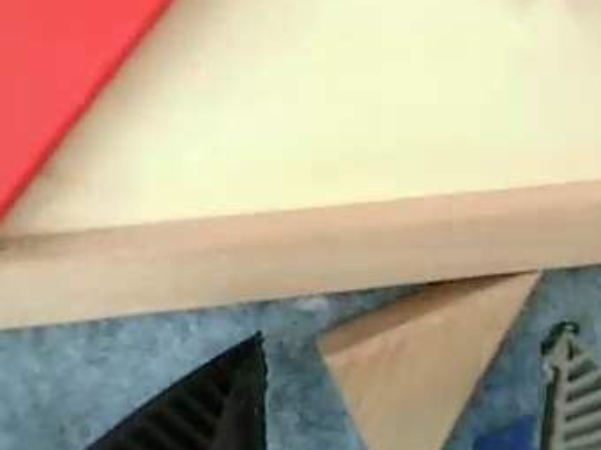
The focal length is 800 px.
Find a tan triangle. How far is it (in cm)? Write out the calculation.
Position in the image: (407, 364)
Opposite edges: (345, 322), (471, 394)
Apparent size = √((471 − 345)² + (394 − 322)²) = 145 px
Physical size ≈ 2.2 cm
Distance from the camera = focal length × physical size / apparent size = 800 × 2.2 / 145 = 12.1 cm
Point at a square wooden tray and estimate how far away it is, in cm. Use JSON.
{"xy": [372, 103], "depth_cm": 10.6}
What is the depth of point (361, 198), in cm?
11.1
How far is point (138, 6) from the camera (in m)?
0.089
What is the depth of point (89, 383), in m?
0.121
